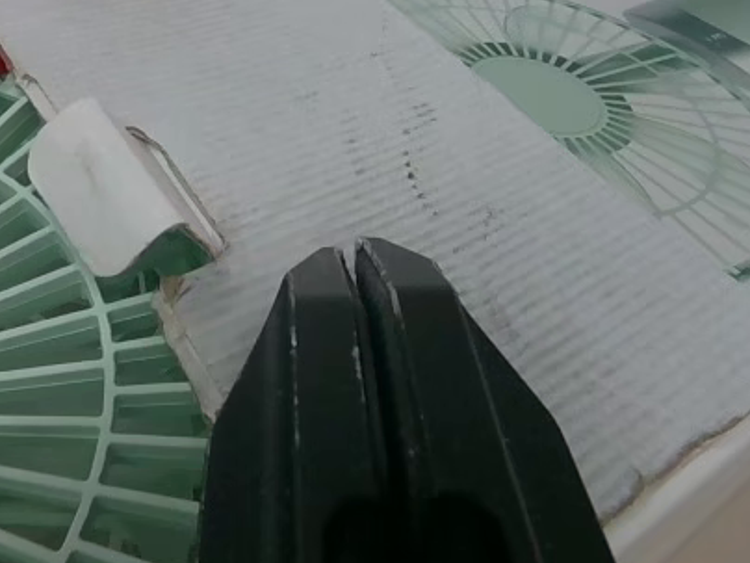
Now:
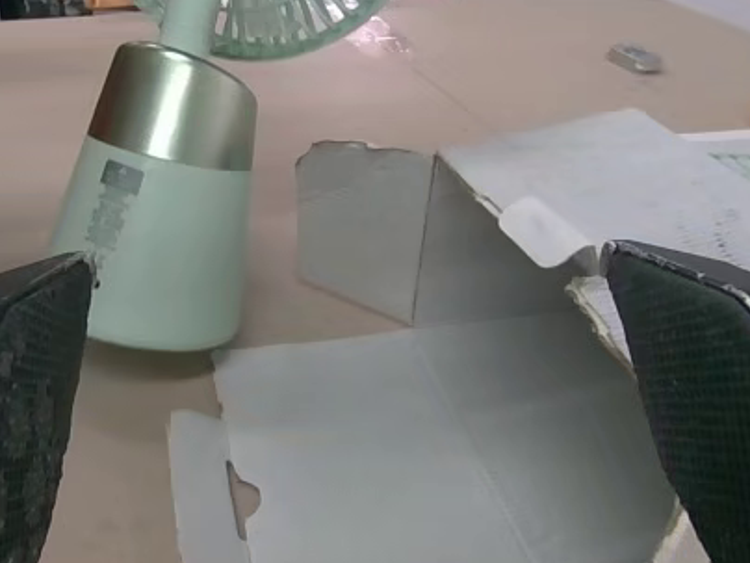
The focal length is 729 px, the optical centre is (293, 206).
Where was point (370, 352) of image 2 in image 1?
out of view
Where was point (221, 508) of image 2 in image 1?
out of view
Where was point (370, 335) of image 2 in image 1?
out of view
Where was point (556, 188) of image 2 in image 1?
[156, 65]
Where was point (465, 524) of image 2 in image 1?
out of view
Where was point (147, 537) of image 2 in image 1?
out of view
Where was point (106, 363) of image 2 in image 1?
out of view
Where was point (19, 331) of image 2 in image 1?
on the gripper
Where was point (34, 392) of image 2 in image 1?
on the gripper
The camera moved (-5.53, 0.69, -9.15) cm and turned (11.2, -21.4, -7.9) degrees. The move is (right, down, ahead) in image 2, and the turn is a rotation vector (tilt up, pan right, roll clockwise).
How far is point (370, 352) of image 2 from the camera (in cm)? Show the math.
Same point in image 1: out of view, so can't triangulate
Estimated depth ≈ 28.9 cm
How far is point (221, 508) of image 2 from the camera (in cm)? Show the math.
Same point in image 1: out of view, so can't triangulate
Estimated depth ≈ 22.6 cm
